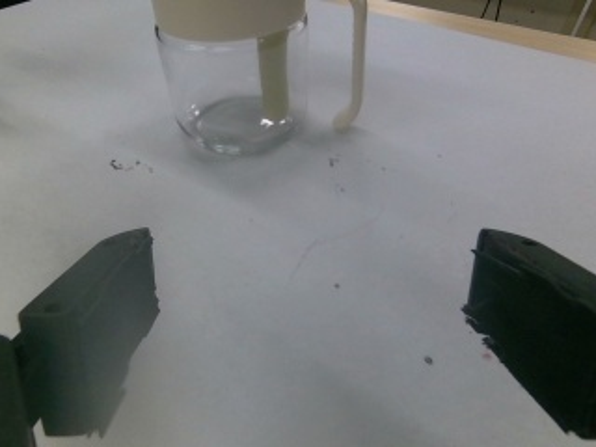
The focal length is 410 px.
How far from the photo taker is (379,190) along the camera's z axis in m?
0.217

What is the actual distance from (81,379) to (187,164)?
0.605 ft

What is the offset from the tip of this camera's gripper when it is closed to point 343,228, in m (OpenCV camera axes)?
(0.020, -0.004, 0.086)

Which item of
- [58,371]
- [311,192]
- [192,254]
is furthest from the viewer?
[311,192]

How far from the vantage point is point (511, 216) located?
0.202 metres

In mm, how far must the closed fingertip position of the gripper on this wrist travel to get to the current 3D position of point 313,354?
59

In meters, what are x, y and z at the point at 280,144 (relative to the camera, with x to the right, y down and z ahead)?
(-0.011, -0.048, 0.247)

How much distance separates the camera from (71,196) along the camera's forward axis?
0.217 m

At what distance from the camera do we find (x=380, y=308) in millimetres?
167

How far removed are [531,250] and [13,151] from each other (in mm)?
286

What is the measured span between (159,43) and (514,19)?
1438 millimetres

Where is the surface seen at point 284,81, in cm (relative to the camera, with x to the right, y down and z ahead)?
(-0.8, -7.7, 22.0)

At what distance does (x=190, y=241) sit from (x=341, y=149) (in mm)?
106

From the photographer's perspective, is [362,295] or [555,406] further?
[362,295]

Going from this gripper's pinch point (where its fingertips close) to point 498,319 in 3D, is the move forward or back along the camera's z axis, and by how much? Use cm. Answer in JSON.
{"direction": "back", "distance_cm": 2.7}

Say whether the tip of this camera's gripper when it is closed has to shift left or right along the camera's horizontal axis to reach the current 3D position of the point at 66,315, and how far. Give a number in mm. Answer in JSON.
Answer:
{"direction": "left", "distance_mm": 39}

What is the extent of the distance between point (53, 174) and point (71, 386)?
20.8 centimetres

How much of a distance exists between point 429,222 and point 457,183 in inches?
1.39

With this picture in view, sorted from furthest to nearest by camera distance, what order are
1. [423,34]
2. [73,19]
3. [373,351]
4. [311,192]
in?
[73,19]
[423,34]
[311,192]
[373,351]

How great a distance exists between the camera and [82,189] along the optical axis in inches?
8.74

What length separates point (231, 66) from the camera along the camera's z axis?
201mm

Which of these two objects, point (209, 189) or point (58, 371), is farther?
point (209, 189)

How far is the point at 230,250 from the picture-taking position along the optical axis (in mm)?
189

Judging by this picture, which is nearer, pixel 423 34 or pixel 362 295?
pixel 362 295

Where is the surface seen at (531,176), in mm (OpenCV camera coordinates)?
(125, -26, 224)

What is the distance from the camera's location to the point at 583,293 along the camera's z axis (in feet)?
0.230

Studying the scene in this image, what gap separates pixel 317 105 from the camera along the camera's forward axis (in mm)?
280
